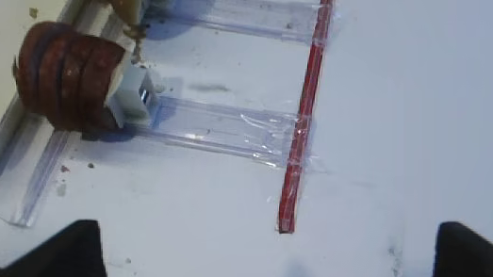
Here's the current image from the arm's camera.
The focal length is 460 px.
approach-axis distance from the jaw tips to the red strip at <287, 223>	6in
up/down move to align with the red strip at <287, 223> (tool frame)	Down by 4in
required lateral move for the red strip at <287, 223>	Right
